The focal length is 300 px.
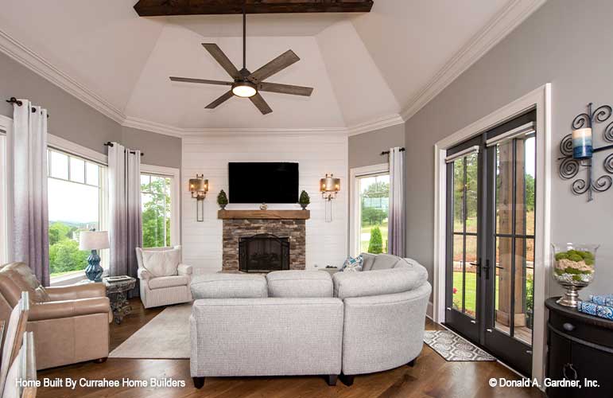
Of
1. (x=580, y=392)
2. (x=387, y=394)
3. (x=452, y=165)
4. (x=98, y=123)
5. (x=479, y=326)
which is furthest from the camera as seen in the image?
(x=98, y=123)

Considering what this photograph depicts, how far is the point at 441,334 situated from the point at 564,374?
1.93m

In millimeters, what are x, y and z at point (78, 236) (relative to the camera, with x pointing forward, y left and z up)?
(4547, 3455, -560)

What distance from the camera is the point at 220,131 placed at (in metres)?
6.47

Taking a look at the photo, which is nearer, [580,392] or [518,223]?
[580,392]

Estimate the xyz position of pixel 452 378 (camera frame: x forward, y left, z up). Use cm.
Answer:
(270, -132, -161)

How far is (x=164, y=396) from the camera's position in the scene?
2.43 meters

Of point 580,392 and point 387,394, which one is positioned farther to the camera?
point 387,394

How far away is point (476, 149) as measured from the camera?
3395 mm

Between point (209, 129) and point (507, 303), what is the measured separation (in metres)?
5.91

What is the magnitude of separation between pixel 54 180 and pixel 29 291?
1.93 m

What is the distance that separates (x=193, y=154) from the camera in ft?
21.2

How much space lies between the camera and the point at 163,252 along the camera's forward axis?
5156mm

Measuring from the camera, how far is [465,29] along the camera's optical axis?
3.21m

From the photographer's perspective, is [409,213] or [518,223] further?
[409,213]

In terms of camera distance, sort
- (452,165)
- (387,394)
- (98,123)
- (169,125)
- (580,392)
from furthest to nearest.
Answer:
(169,125) > (98,123) > (452,165) > (387,394) > (580,392)

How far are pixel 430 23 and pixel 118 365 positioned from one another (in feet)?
16.3

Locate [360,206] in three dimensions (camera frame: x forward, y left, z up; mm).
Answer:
(6188, -1114, -156)

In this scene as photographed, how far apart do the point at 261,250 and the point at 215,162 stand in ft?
6.98

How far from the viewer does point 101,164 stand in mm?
4949

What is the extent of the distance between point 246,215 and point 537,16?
17.5 feet

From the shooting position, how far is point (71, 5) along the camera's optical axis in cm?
341

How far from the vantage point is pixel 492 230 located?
3205 mm
